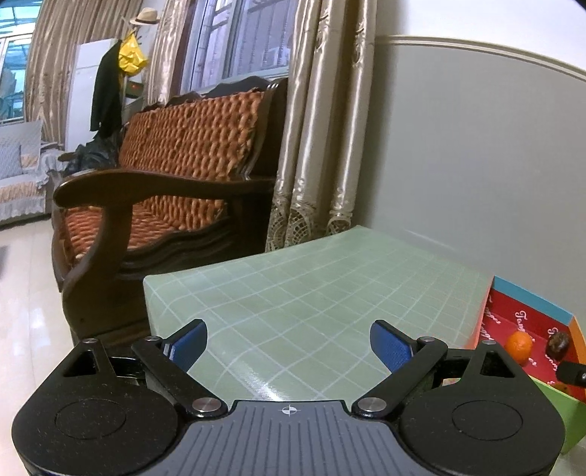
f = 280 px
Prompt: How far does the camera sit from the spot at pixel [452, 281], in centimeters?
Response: Approx. 44.2 cm.

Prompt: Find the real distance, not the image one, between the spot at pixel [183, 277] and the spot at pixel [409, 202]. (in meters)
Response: Approx. 0.561 m.

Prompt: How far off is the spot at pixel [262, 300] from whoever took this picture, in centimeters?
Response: Approx. 31.0 cm.

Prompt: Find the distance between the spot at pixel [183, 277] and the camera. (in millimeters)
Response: Approx. 328 mm.

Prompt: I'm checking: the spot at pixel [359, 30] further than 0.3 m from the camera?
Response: Yes.

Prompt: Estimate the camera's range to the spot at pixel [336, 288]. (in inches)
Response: Approx. 14.5 in.

